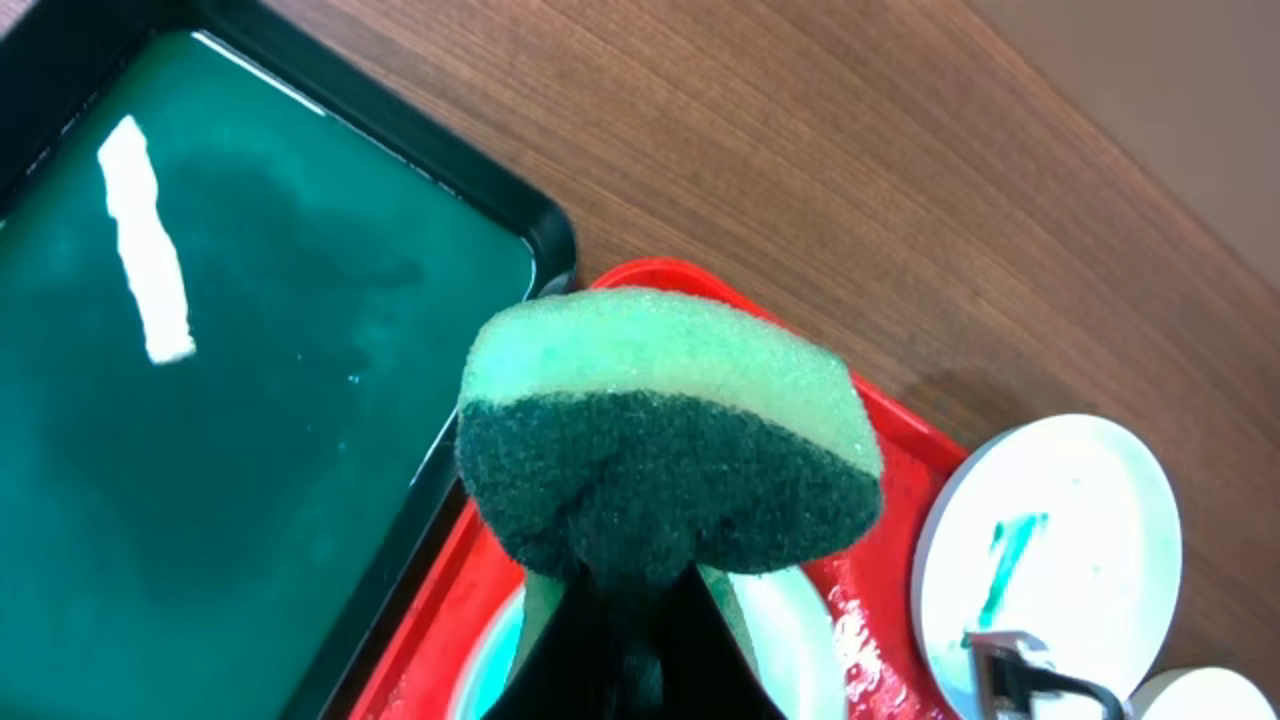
- The sponge at x=669, y=449 stays put; if you carried the white plate at x=1061, y=491 there, would you move it right or left across the image?
[A] right [B] left
- B
- Looking at this image, is the sponge at x=669, y=449 too wide for a gripper whose fingers open to 0.02 m?
[A] Yes [B] No
- A
- Consider the red tray at x=861, y=579. Is the white plate at x=1061, y=491 to its right or its left in the image?
[A] left [B] right
- B
